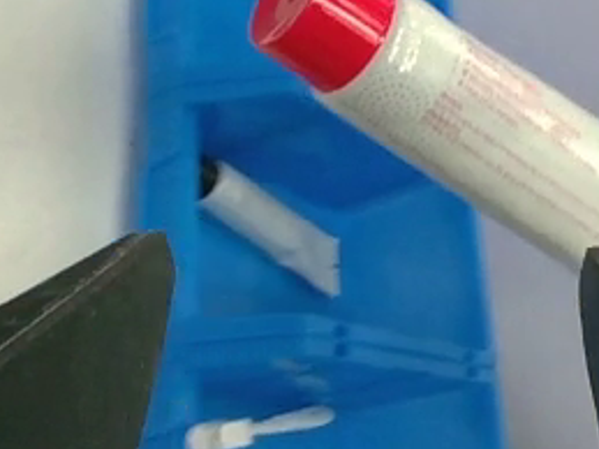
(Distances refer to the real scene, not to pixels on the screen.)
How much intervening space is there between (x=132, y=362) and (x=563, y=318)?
715 millimetres

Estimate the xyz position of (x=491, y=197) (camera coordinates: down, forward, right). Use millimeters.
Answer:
(-7, 236, 50)

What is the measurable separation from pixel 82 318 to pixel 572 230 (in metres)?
0.158

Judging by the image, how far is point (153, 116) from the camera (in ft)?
1.801

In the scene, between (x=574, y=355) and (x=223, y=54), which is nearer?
(x=223, y=54)

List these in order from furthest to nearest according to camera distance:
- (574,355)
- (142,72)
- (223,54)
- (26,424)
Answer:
(574,355), (223,54), (142,72), (26,424)

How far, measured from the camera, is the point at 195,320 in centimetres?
49.2

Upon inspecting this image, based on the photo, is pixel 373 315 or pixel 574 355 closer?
pixel 373 315

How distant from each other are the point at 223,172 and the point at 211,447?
0.179 metres

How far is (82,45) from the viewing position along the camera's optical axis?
1.847ft

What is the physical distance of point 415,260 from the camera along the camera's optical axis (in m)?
0.673

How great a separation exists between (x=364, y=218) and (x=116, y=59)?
228 millimetres

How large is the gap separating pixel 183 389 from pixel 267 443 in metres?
0.126

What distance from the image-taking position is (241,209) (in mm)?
593

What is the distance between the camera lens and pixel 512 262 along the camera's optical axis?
2.665 ft

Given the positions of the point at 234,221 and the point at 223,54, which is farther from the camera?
the point at 223,54

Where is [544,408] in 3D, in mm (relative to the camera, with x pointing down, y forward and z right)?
(169, 833, 226)

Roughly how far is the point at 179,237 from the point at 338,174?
166 mm

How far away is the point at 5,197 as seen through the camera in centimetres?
49.7

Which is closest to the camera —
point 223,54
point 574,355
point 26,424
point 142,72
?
point 26,424

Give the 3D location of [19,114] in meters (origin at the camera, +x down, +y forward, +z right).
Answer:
(-0.061, 0.517, -0.153)

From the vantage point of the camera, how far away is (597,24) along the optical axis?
28.50 inches

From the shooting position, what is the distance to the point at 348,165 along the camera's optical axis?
63.3cm
